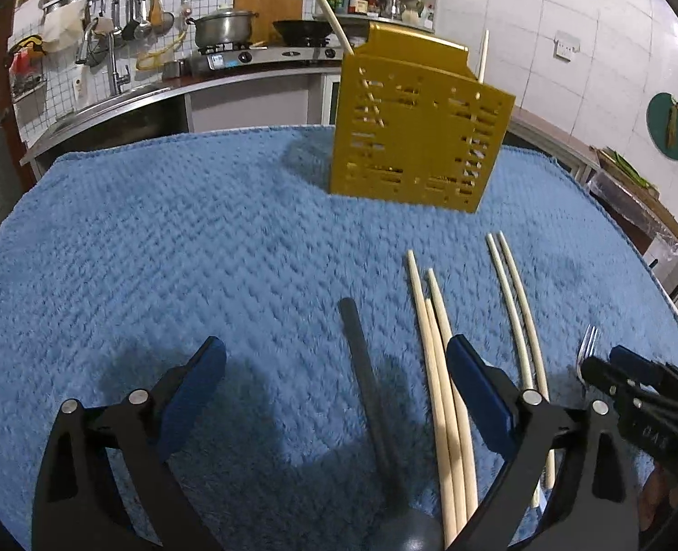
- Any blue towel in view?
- yes
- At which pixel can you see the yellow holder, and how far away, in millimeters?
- (421, 127), 200 mm
